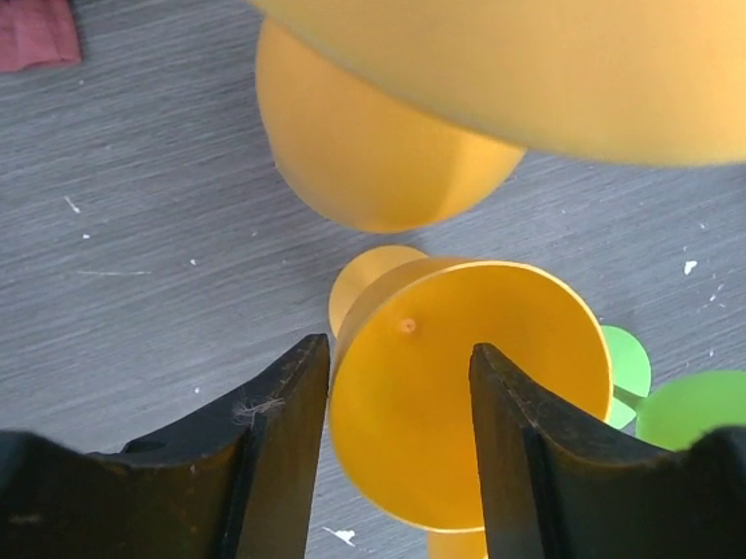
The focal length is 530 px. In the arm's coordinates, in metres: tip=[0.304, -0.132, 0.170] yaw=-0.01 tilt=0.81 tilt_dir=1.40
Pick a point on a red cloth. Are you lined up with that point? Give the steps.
Red cloth: pixel (27, 30)
Spot straight below the gripper: (356, 293)
Error right in the picture ≈ -0.159 m
Error up in the picture ≈ 0.128 m
Picture right, in the arm's axes = (cos(yaw), sin(yaw)) = (cos(-0.01), sin(-0.01)) = (1.000, -0.010)
Picture up, in the arm's axes = (-sin(yaw), cos(yaw)) = (0.010, 1.000)
Move = error right × picture right + error up × picture up = -0.159 × (1.000, -0.010) + 0.128 × (0.010, 1.000) = (-0.158, 0.130) m
New position = tip + move = (0.304, -0.132) + (-0.158, 0.130) = (0.146, -0.002) m
Length of the move = √((-0.158)² + 0.130²) = 0.205 m
Lined up (within 0.02 m)? 0.205 ≥ 0.02, so no
